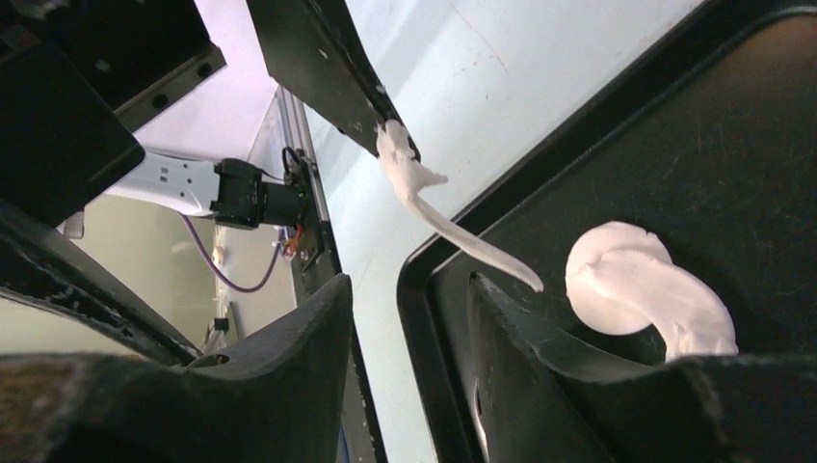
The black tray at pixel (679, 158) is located 178mm from the end effector's fingertips.
